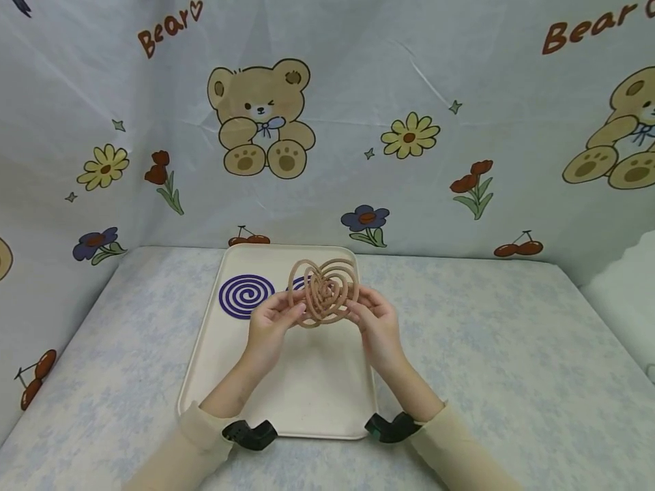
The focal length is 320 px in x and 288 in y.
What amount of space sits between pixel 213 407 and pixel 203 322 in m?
0.226

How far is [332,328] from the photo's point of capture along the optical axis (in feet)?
1.969

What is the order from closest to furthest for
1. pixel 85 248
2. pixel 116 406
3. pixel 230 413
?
pixel 230 413 → pixel 116 406 → pixel 85 248

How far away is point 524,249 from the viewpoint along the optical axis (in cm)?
78.9

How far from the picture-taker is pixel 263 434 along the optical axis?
1.312 feet

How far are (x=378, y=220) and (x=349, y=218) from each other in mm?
62

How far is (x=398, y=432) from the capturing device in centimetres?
42.1

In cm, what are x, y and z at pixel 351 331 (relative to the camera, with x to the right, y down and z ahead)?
(4.4, 17.7, 60.1)

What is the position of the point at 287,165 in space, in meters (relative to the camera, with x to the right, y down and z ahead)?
(-0.075, -0.167, 0.596)

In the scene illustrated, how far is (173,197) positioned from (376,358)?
1.655 feet

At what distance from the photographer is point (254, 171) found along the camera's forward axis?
60.1cm

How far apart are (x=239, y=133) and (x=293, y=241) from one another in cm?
30.3

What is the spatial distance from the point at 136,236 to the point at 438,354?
68.4cm

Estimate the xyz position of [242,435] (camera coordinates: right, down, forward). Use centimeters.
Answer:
(-10.6, 26.3, 39.0)

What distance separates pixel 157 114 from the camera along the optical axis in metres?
0.549

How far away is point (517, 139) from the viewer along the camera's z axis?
57.5 cm

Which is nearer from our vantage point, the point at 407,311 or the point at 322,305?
the point at 322,305

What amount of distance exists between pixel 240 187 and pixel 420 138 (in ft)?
1.118

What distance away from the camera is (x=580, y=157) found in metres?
0.611

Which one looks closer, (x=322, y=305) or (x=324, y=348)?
(x=322, y=305)

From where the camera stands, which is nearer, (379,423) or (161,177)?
(379,423)

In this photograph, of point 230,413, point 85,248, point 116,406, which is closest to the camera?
point 230,413

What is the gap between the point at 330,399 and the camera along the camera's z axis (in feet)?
1.653
